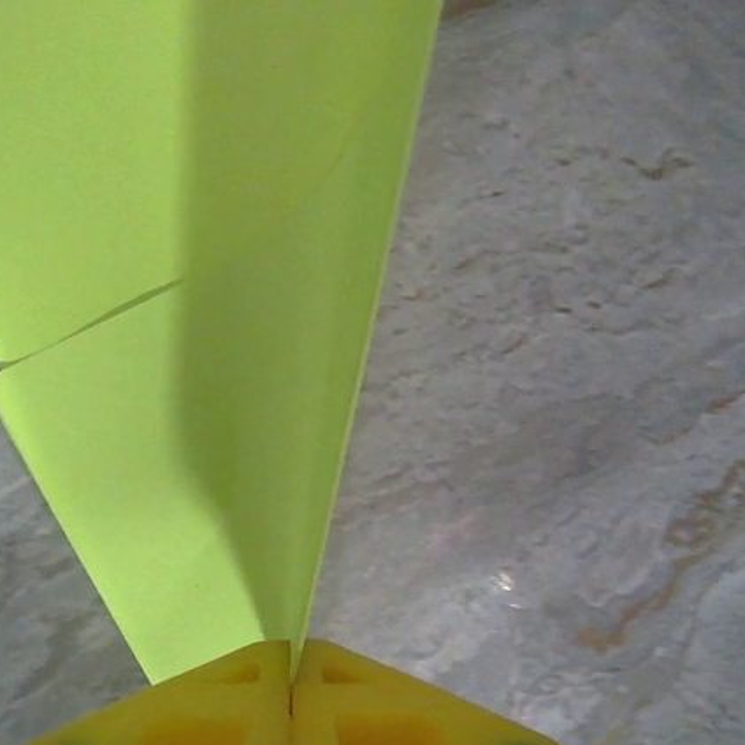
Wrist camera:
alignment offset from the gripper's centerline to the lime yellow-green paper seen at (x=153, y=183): 20 millimeters to the left, 60 millimeters up
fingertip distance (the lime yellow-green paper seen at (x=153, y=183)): 73 millimeters
